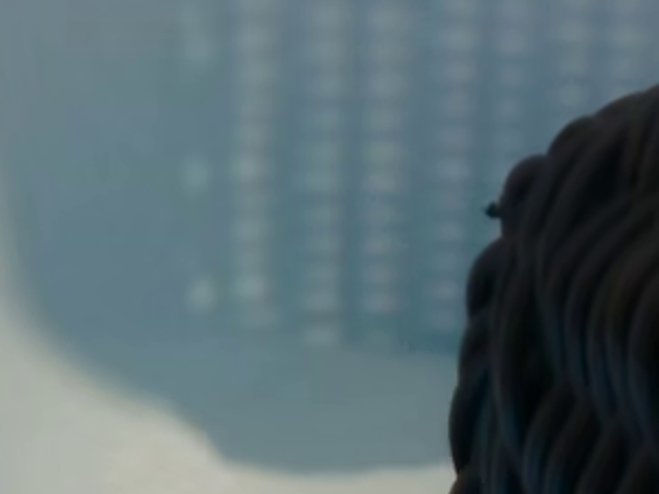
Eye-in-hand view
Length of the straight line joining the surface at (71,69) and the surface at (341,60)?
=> 28 millimeters
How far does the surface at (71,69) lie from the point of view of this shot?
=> 113 millimeters
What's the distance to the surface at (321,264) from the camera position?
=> 127 millimeters
